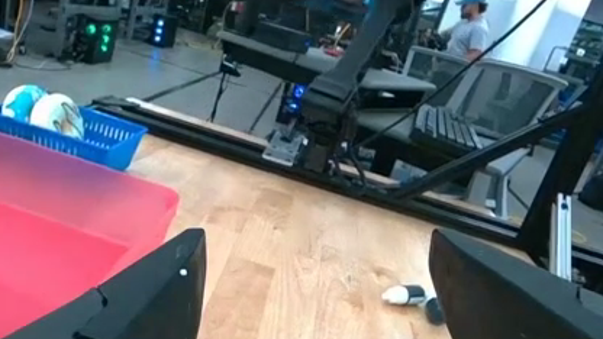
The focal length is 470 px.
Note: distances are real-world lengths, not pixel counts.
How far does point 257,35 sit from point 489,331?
1.201 metres

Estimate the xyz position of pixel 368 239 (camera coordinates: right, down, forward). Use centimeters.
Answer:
(8.6, 9.1, 61.7)

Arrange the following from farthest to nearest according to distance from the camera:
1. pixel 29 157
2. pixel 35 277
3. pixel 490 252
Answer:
pixel 29 157 > pixel 35 277 > pixel 490 252

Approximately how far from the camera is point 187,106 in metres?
3.599

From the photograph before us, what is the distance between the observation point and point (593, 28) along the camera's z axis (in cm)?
352.0

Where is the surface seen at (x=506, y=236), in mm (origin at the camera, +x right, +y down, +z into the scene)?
(319, 105, 754)

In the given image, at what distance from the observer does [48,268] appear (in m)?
0.368

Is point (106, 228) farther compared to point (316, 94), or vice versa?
point (316, 94)

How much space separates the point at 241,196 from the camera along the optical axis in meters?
0.628

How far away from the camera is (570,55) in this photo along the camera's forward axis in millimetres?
3617

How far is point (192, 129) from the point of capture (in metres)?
0.790

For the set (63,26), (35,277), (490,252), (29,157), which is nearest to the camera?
(490,252)

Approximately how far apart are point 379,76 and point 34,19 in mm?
3822

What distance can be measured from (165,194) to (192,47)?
15.267 feet

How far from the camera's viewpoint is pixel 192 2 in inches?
176.24

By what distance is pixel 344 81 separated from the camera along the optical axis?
0.733m

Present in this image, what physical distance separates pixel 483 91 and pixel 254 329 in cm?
179.7

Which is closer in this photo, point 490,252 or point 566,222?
point 490,252

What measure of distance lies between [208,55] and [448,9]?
2382 millimetres

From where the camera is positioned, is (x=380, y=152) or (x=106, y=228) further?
(x=380, y=152)

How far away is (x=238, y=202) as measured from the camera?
60.5 centimetres

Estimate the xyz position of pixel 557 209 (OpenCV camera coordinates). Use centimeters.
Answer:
(37.5, 5.8, 71.2)

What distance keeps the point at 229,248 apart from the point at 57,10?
436.1 cm
